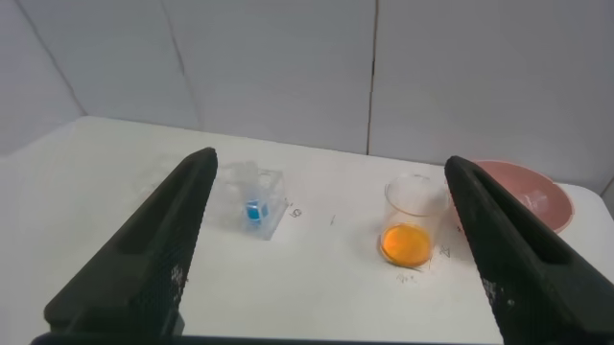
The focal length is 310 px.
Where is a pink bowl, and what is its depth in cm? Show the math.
Location: (530, 186)
Edge pixels: (502, 162), (570, 221)
Size in the image = √((570 - 502)² + (221 - 162)²) = 90 px
Physical size ≈ 12.4 cm
Distance = focal length · physical size / size in the image = 310 · 12.4 / 90 = 42.7 cm
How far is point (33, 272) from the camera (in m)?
0.475
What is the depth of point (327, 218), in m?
0.514
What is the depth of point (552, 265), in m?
0.075
